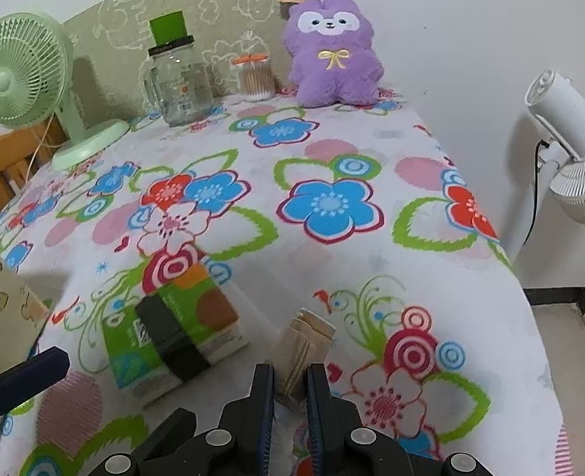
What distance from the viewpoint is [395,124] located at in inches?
14.66

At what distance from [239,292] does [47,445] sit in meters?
0.159

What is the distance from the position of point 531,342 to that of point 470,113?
1.876 feet

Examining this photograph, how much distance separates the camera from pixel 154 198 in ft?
1.002

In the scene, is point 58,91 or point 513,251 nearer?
point 58,91

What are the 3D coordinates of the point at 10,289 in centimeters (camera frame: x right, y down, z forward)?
(-19.7, 2.5, 16.1)

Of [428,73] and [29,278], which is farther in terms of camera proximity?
[428,73]

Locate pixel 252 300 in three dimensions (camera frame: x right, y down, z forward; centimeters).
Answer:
(-2.3, 3.7, 18.8)

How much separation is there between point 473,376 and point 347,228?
0.429 ft

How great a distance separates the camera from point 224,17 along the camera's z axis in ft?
1.577

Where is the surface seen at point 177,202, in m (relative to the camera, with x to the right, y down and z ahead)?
(-0.106, -0.035, 0.288)

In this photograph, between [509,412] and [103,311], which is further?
[103,311]

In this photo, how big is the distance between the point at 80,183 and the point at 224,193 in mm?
270

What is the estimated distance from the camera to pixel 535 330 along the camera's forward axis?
145mm

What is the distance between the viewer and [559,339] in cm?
82.1

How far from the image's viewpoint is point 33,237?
1.009ft

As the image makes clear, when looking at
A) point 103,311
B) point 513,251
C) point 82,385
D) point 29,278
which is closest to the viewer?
point 82,385

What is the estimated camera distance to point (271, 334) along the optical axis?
168 millimetres

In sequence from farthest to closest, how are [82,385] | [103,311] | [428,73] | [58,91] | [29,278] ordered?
[428,73], [58,91], [29,278], [103,311], [82,385]

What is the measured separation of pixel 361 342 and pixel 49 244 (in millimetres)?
331

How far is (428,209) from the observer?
235 millimetres

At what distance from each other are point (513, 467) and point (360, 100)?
1.469ft

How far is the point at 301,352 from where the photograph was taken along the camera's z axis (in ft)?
0.415
